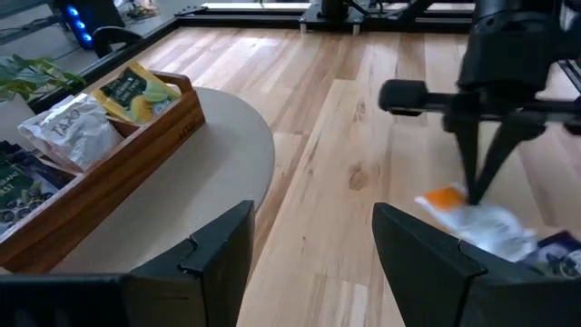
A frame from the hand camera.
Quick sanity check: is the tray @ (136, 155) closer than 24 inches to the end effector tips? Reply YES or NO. YES
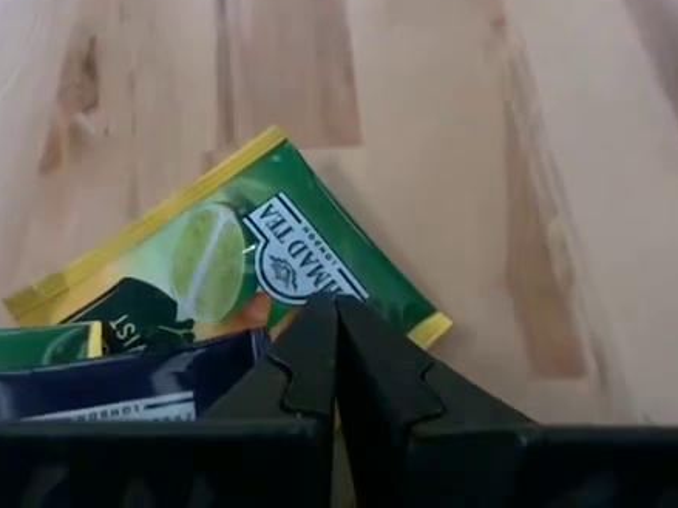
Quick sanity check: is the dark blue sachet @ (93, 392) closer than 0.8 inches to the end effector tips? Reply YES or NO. NO
